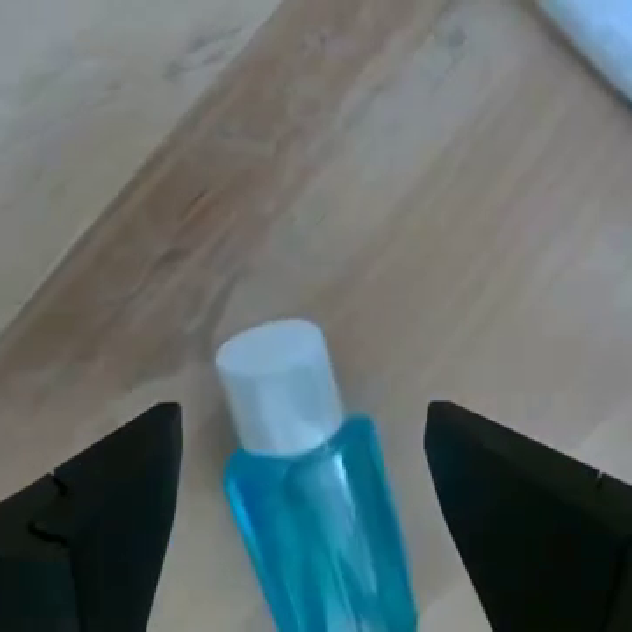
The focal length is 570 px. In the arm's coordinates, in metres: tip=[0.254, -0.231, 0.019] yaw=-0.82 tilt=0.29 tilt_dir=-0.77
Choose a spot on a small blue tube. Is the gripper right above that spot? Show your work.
Small blue tube: pixel (302, 474)
Where the gripper would land: (282, 397)
Error right in the picture ~ 0.005 m
Error up in the picture ~ -0.020 m
Picture right, in the arm's axes = (cos(yaw), sin(yaw)) = (cos(-0.82), sin(-0.82)) = (0.682, -0.731)
Picture up, in the arm's axes = (-sin(yaw), cos(yaw)) = (0.731, 0.682)
Move = error right * picture right + error up * picture up = 0.005 * (0.682, -0.731) + (-0.020) * (0.731, 0.682) = (-0.011, -0.017) m
New position = tip + move = (0.254, -0.231) + (-0.011, -0.017) = (0.243, -0.248) m
Distance to move = sqrt((-0.011)**2 + (-0.017)**2) = 0.02025 m
Lined up (within 0.02 m)? 0.02025 >= 0.02, so no
